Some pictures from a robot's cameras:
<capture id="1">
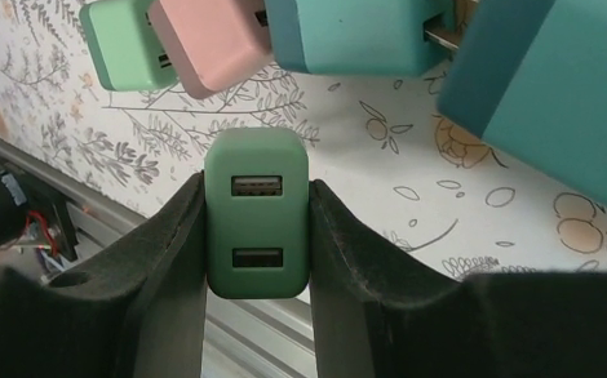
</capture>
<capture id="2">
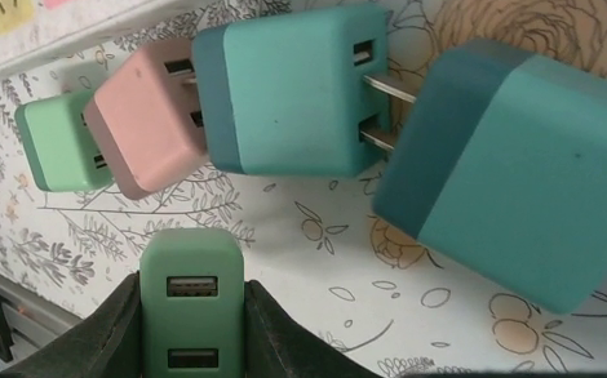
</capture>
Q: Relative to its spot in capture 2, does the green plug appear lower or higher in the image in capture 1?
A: higher
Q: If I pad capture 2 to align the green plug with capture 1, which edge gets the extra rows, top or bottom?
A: bottom
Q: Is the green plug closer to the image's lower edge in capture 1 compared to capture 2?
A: no
